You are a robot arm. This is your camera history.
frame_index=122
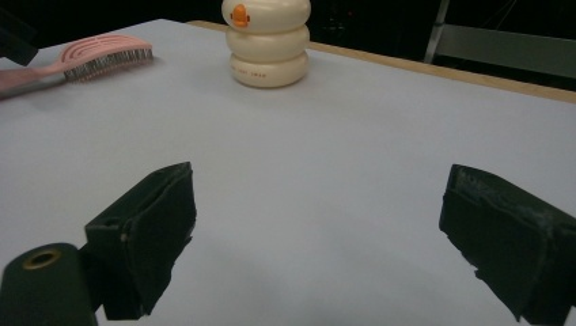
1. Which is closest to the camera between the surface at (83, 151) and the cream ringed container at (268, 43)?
The surface at (83, 151).
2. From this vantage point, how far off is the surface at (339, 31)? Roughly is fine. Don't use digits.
Seventy-one inches.
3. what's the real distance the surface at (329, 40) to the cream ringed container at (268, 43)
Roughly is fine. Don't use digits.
Sixty-three inches.
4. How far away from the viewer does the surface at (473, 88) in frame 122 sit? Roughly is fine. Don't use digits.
Fourteen inches.
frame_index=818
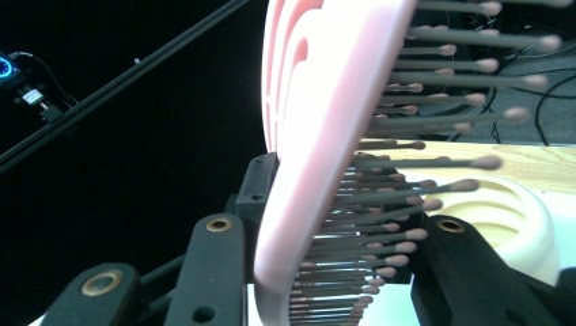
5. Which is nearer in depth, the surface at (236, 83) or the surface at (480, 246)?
The surface at (480, 246).
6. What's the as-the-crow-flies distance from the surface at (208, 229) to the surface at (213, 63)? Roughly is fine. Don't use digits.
Forty-six inches.
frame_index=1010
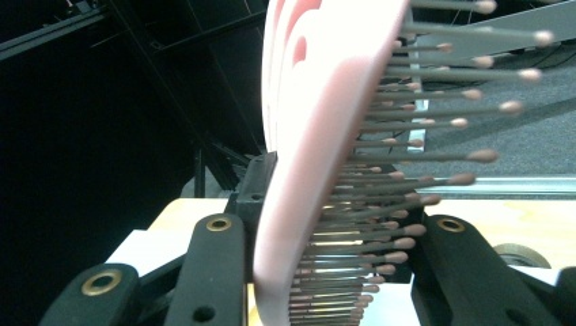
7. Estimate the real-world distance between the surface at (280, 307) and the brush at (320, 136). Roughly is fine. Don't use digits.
Two inches.
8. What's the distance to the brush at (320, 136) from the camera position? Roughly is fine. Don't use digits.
Two inches.
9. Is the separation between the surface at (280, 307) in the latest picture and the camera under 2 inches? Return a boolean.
False
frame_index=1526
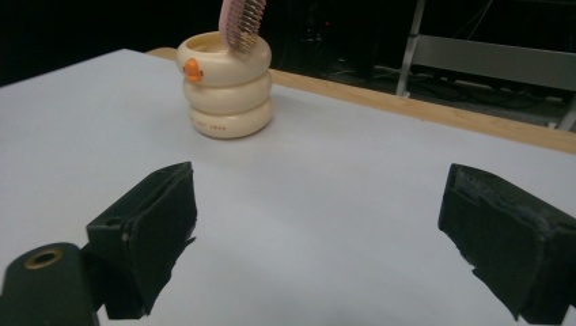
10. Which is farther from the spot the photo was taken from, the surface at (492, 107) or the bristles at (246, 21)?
The surface at (492, 107).
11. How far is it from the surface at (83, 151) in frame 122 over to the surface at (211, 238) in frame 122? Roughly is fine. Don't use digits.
Seven inches.
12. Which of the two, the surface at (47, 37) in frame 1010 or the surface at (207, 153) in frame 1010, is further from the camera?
The surface at (207, 153) in frame 1010.
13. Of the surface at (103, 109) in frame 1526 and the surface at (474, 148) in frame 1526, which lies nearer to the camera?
The surface at (474, 148) in frame 1526.
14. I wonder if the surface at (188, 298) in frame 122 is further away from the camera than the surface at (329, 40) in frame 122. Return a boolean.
False
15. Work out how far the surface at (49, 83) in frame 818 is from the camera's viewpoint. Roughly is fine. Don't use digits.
Thirty-four inches.
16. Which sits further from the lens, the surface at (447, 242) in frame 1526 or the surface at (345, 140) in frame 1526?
The surface at (345, 140) in frame 1526.
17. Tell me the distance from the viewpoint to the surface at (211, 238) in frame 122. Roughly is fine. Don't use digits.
Eight inches.
